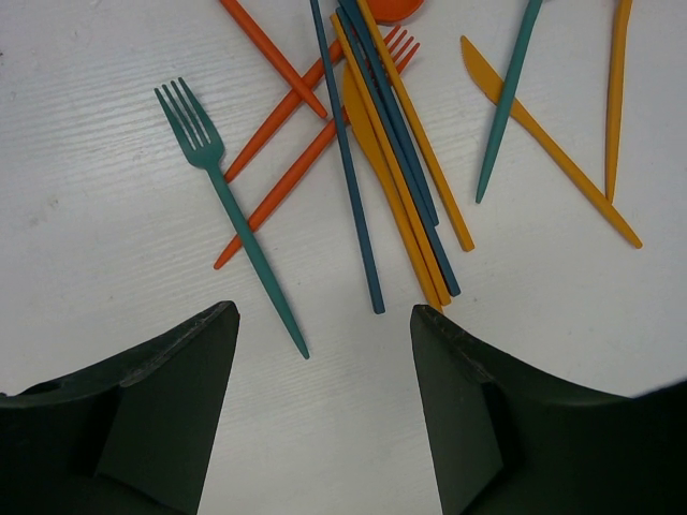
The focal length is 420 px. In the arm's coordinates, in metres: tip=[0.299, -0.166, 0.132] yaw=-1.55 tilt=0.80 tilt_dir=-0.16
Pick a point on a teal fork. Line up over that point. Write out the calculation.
Teal fork: at (240, 223)
Spot straight below the gripper: (298, 272)
Error right in the image ≈ -0.034 m
Error up in the image ≈ 0.031 m
Image right, in the arm's axes = (cos(yaw), sin(yaw)) = (cos(-1.55), sin(-1.55)) = (0.021, -1.000)
Image up, in the arm's axes = (-sin(yaw), cos(yaw)) = (1.000, 0.021)
Move = error right × image right + error up × image up = -0.034 × (0.021, -1.000) + 0.031 × (1.000, 0.021) = (0.030, 0.035) m
New position = tip + move = (0.299, -0.166) + (0.030, 0.035) = (0.329, -0.131) m
Length of the move = √(0.030² + 0.035²) = 0.046 m
Already lined up (within 0.02 m)? 0.046 ≥ 0.02, so no
